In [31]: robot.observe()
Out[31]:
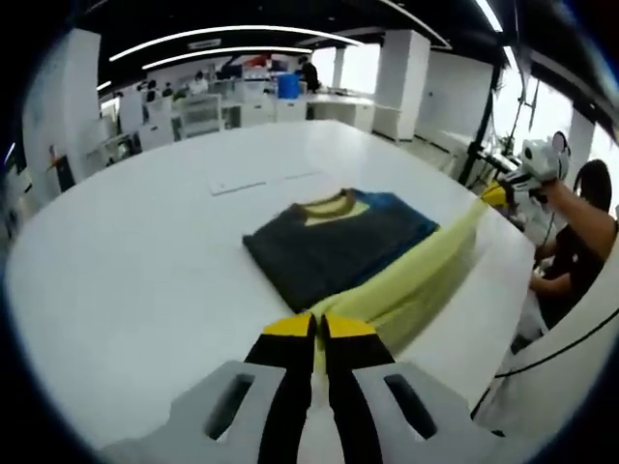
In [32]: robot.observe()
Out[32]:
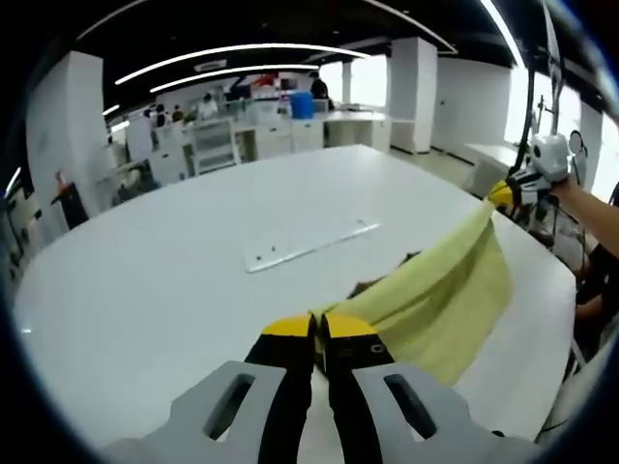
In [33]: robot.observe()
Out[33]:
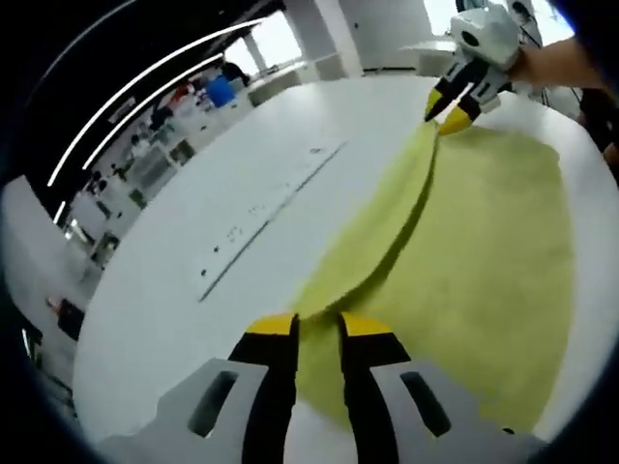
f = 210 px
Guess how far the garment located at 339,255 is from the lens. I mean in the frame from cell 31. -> 29.9 cm.
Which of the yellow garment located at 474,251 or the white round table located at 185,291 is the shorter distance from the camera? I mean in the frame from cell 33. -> The yellow garment.
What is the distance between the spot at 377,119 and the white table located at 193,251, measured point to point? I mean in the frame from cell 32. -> 289.9 cm.
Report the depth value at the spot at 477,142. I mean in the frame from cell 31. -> 60.6 cm.
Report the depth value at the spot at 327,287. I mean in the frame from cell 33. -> 15.2 cm.
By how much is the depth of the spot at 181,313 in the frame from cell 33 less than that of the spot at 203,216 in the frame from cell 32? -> 28.6 cm.
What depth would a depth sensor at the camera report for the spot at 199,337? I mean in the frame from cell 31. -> 18.6 cm.
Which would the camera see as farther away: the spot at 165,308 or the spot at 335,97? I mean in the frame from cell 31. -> The spot at 335,97.
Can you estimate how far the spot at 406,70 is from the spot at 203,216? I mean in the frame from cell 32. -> 438.2 cm.
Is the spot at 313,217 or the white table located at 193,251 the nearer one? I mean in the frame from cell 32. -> The white table located at 193,251.
